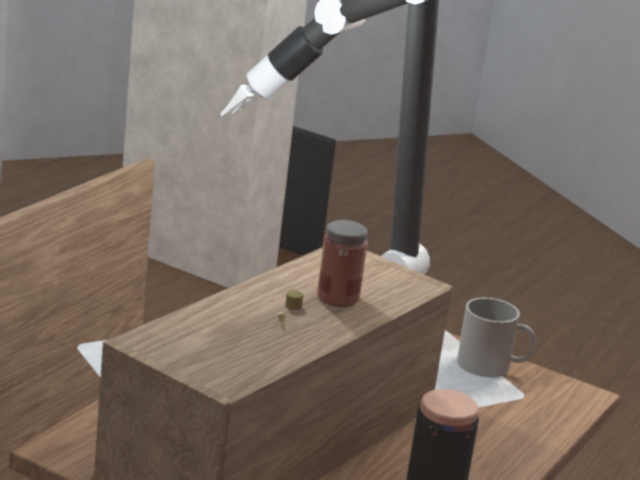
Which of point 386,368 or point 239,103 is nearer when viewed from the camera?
point 386,368

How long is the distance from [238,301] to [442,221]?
3.185m

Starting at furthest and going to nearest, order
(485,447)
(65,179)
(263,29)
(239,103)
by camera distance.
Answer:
(65,179), (263,29), (239,103), (485,447)

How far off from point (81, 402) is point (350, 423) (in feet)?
2.926

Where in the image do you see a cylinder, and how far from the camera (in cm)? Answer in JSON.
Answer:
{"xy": [294, 300], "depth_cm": 214.5}

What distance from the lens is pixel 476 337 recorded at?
2463 millimetres

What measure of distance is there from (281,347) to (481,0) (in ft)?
13.476

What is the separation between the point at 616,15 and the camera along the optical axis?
5285mm

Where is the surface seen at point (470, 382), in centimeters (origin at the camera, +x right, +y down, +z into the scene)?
(24.7, 23.3, 246.1)

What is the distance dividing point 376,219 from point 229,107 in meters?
2.638

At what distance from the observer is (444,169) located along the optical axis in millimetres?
5768

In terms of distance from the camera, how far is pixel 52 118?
535.0cm

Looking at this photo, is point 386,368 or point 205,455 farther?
point 386,368

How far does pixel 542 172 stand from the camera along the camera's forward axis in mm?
5767

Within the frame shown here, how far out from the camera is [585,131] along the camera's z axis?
18.048 feet

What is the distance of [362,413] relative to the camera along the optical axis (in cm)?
218.4

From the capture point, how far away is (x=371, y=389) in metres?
2.182

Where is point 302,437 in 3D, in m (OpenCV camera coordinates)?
(-0.024, 0.272, 2.067)
